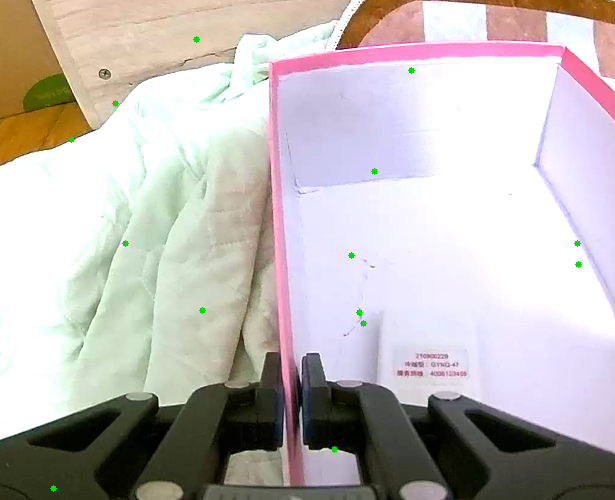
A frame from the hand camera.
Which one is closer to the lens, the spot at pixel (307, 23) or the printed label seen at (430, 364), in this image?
The printed label seen at (430, 364)
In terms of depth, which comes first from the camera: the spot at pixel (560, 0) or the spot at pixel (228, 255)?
The spot at pixel (228, 255)
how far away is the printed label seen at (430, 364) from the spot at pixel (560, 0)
39.3 cm
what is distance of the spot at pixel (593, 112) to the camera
23.1 cm
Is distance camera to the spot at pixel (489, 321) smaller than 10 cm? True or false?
False
